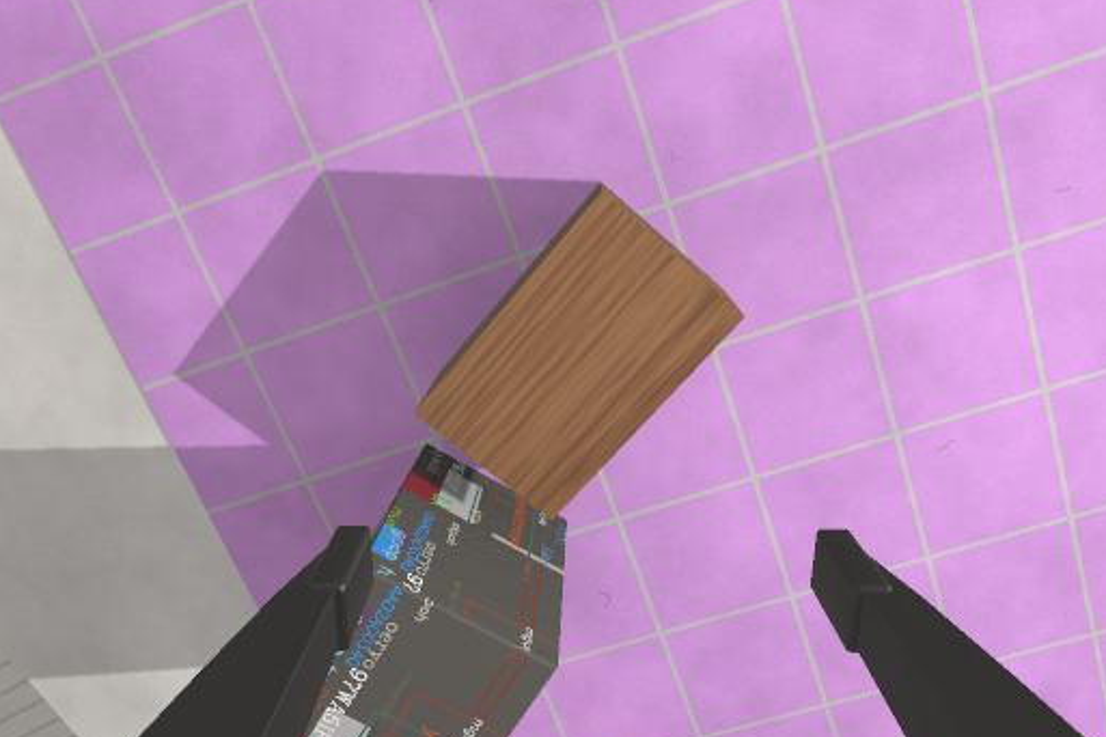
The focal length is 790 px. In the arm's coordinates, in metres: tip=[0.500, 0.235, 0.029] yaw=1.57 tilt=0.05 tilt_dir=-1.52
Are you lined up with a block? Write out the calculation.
Block: pixel (578, 354)
Spot straight below the gripper: (592, 367)
Error right in the picture: about -0.005 m
Error up in the picture: about 0.004 m
Picture right, in the arm's axes = (cos(yaw), sin(yaw)) = (cos(1.57), sin(1.57)) = (0.001, 1.000)
Picture up, in the arm's axes = (-sin(yaw), cos(yaw)) = (-1.000, 0.001)
Move = error right * picture right + error up * picture up = -0.005 * (0.001, 1.000) + 0.004 * (-1.000, 0.001) = (-0.004, -0.005) m
Goal = tip + move = (0.500, 0.235) + (-0.004, -0.005) = (0.496, 0.230) m
Distance to move = sqrt((-0.004)^2 + (-0.005)^2) = 0.006 m
Lined up (within 0.02 m)? 0.006 < 0.02, so yes
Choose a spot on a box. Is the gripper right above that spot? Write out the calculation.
Box: pixel (443, 641)
Spot straight below the gripper: (592, 367)
Error right in the picture: about -0.039 m
Error up in the picture: about -0.066 m
Picture right, in the arm's axes = (cos(yaw), sin(yaw)) = (cos(1.57), sin(1.57)) = (0.001, 1.000)
Picture up, in the arm's axes = (-sin(yaw), cos(yaw)) = (-1.000, 0.001)
Move = error right * picture right + error up * picture up = -0.039 * (0.001, 1.000) + (-0.066) * (-1.000, 0.001) = (0.066, -0.039) m
Goal = tip + move = (0.500, 0.235) + (0.066, -0.039) = (0.566, 0.196) m
Distance to move = sqrt(0.066^2 + (-0.039)^2) = 0.077 m
Lined up (within 0.02 m)? 0.077 >= 0.02, so no
